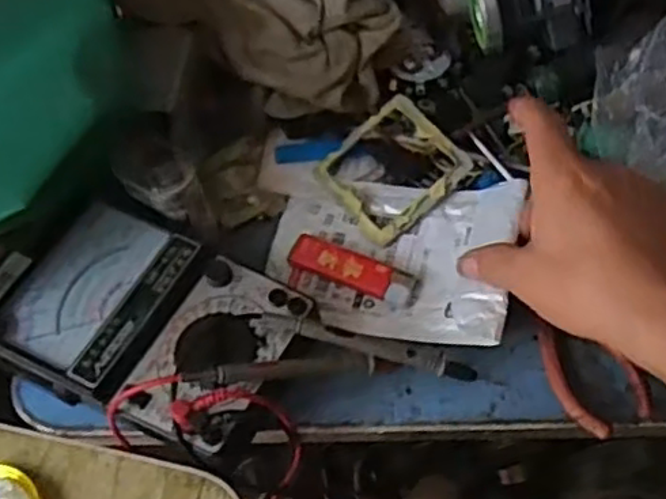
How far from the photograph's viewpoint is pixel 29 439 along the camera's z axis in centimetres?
47.9

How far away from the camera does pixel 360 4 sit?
535 mm

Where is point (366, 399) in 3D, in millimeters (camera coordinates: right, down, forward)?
(20, 90, 468)

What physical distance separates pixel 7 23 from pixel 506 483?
0.577 m

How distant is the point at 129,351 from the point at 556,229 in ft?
0.813

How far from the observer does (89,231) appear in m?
0.517

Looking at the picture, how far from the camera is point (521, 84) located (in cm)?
53.9

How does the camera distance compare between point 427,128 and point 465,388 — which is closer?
point 465,388

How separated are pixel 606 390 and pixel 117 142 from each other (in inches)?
12.77

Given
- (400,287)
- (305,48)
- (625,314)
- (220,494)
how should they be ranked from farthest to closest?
(305,48), (400,287), (220,494), (625,314)

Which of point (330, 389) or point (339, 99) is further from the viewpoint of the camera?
point (339, 99)

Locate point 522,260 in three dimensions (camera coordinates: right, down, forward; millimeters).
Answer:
(99, 5, 400)

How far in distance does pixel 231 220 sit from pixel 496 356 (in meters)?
0.206

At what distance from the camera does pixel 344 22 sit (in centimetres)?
53.9

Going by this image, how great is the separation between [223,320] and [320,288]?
70 mm

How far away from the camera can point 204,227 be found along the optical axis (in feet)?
1.710

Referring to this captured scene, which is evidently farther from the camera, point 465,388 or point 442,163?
point 442,163

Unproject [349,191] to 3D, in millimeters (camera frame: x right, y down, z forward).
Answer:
(13, -38, 537)

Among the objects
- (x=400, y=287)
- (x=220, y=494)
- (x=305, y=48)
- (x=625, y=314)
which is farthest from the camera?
(x=305, y=48)

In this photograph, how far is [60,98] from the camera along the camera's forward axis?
1.545ft

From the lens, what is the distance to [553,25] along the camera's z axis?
548 millimetres

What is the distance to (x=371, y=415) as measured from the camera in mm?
464

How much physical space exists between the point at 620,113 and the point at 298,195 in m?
0.222
